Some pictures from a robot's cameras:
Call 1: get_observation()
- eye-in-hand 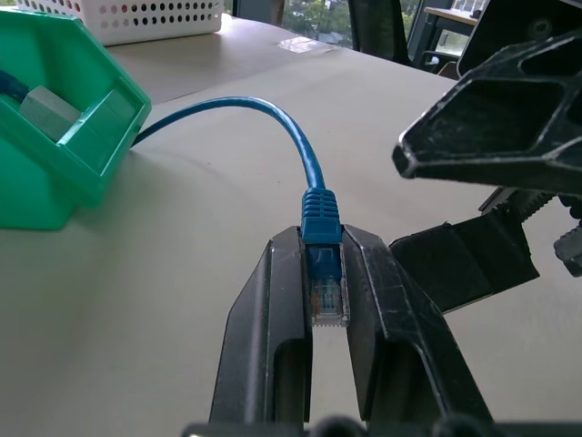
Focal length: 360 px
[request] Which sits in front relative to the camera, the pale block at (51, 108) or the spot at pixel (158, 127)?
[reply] The pale block at (51, 108) is nearer.
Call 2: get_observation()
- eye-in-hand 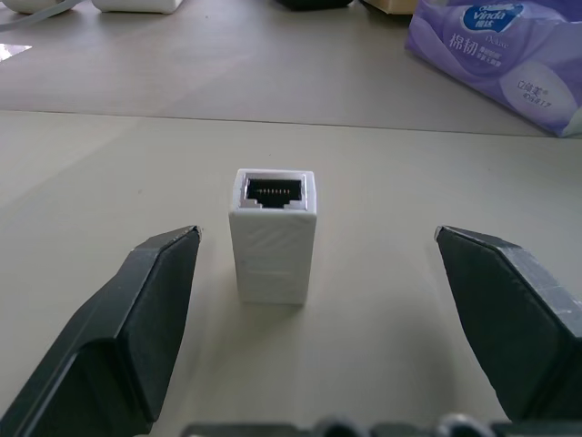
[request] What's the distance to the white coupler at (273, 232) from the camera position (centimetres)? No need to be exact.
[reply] I'd say 9 centimeters.
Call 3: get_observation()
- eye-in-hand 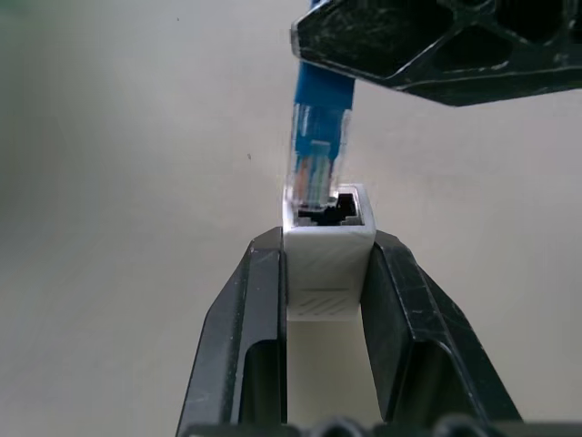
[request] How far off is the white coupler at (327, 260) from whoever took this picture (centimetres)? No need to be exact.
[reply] It's about 8 centimeters away.
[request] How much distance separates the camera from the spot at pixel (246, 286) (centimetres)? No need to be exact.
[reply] 7 centimeters or so.
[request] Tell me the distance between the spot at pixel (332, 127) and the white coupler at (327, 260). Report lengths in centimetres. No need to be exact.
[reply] Somewhere around 3 centimeters.
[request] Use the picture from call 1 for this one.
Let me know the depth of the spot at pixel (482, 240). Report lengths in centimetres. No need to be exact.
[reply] Maybe 13 centimeters.
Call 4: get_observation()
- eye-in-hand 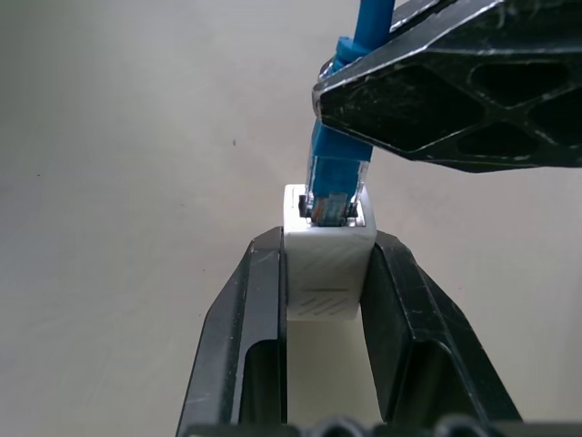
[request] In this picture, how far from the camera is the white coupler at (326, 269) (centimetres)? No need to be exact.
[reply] 8 centimeters or so.
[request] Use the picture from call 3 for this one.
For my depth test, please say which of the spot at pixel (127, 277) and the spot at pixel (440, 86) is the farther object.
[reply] The spot at pixel (127, 277) sits farther back.
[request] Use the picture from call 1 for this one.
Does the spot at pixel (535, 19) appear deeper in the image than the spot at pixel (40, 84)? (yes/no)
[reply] No.
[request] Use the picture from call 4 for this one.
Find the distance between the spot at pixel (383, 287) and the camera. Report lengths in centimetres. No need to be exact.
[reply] The spot at pixel (383, 287) sits about 7 centimeters away.
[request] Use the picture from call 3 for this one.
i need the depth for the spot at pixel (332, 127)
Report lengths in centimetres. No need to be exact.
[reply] Looks like 7 centimeters.
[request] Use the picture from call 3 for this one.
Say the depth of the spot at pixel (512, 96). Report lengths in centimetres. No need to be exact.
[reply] 6 centimeters or so.
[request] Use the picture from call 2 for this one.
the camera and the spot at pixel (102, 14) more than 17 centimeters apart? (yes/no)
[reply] Yes.
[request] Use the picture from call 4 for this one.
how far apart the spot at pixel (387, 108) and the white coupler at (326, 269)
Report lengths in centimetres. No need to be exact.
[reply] About 4 centimeters.
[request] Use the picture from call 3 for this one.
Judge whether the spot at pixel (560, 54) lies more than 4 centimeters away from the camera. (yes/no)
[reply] Yes.
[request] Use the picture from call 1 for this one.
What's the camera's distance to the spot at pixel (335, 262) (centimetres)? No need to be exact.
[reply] About 9 centimeters from the camera.
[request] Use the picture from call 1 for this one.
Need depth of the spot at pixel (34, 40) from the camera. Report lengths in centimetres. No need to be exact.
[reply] It's roughly 19 centimeters from the lens.
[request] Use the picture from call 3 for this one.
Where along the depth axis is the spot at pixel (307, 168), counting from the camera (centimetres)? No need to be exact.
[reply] About 7 centimeters from the camera.
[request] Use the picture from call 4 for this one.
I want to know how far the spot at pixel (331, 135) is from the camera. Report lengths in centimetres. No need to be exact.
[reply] About 7 centimeters from the camera.
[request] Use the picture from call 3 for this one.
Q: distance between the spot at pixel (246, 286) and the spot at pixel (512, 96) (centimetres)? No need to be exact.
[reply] roughly 6 centimeters
